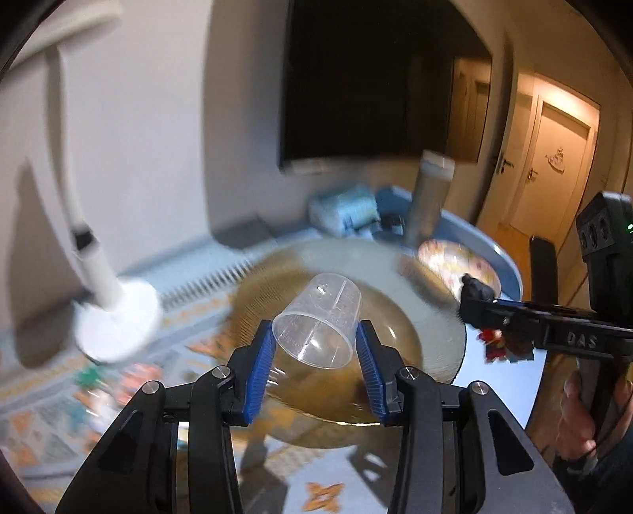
Input: what's the gap in depth from point <190, 357> to point <183, 238>
Output: 0.129 m
Input: what's the gap in depth from point <162, 169> to point <183, 212>
Output: 0.062 m
Input: Measure how far point <183, 212> and point <162, 169> are from each other.
Output: 0.085 m
Input: What's the distance between point <176, 290> and point <211, 193>?
Output: 0.171 m
